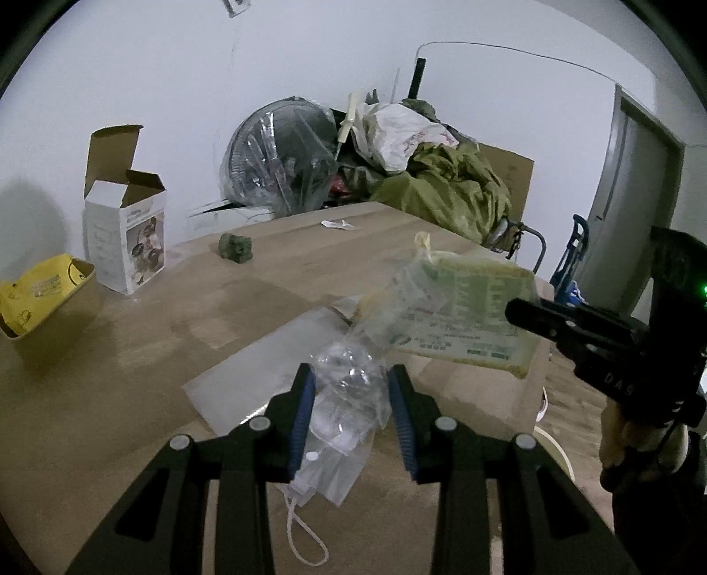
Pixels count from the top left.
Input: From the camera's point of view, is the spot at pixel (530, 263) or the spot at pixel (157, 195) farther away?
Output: the spot at pixel (530, 263)
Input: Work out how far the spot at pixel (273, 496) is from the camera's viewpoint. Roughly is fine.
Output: 15 centimetres
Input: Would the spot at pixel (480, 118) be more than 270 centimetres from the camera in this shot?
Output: no
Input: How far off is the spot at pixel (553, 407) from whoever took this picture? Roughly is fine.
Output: 113 centimetres
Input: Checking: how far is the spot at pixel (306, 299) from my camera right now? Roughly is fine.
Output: 35 centimetres
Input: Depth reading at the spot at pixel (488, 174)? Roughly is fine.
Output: 82 centimetres
